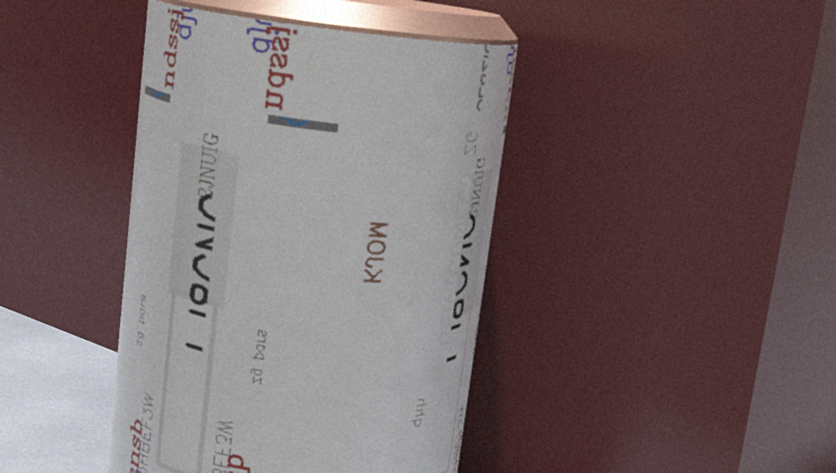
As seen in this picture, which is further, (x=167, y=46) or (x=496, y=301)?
(x=496, y=301)

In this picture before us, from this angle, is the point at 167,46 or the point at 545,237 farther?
the point at 545,237

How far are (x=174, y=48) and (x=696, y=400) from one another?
0.126 metres

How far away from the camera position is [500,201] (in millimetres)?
301

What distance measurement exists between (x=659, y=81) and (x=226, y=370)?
105 millimetres

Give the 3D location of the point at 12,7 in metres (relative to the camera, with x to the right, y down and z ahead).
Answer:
(-0.119, -0.067, 0.395)

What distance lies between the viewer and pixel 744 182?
0.874 ft

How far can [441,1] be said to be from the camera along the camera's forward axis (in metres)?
0.305

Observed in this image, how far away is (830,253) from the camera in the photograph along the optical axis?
289 mm

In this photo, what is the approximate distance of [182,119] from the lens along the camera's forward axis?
247 mm

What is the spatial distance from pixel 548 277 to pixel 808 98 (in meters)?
0.069

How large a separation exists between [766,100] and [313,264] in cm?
9.4

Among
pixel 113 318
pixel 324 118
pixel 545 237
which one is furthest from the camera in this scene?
pixel 113 318

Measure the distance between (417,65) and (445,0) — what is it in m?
0.069

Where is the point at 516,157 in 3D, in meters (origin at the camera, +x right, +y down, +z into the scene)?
(0.022, -0.018, 0.297)

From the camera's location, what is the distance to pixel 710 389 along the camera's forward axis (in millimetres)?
275

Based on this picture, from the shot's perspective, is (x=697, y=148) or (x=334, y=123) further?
(x=697, y=148)

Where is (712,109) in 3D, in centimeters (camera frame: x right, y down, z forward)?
(5.9, -2.5, 26.9)

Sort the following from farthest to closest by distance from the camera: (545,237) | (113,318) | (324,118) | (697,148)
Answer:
(113,318) → (545,237) → (697,148) → (324,118)

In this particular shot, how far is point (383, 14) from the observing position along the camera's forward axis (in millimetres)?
238

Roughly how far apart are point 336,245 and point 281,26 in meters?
0.040

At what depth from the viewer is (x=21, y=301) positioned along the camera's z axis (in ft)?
1.327

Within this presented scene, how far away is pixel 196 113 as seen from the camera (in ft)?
0.802
